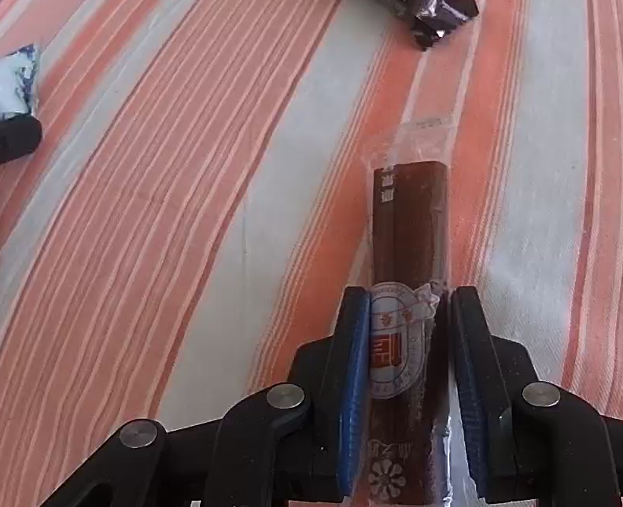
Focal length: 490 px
<question>For this image, determine the depth of the point at 162,129.</question>
<answer>7.5 inches</answer>
<question>Based on this photo, what's the distance between the point at 374,423 and the point at 162,129?</question>
<answer>5.6 inches</answer>
<question>From the camera, how far is the point at 510,272?</question>
<answer>5.0 inches</answer>
<question>I'm wondering how far the point at 392,464 is from the point at 214,320.</question>
<answer>2.8 inches</answer>
<question>what depth is the point at 392,464 at</question>
<answer>3.9 inches</answer>
